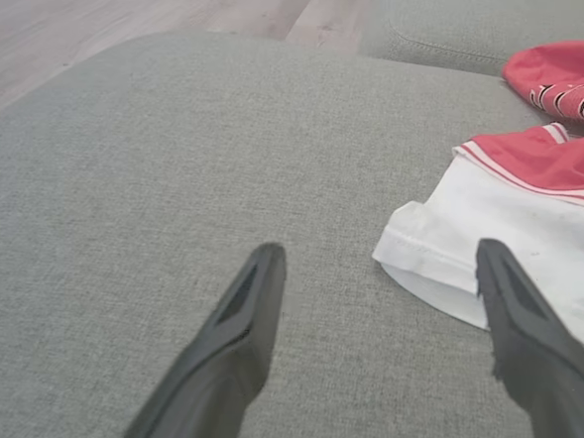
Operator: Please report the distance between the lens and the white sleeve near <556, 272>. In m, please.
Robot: 0.212 m.
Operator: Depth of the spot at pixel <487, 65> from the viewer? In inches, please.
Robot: 22.6 in.
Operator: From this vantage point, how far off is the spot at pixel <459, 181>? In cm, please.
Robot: 26.6 cm.
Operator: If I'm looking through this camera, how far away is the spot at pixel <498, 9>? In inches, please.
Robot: 25.0 in.
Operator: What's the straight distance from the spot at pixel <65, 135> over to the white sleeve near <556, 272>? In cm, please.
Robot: 29.1 cm.
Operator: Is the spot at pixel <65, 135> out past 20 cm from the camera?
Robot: Yes.
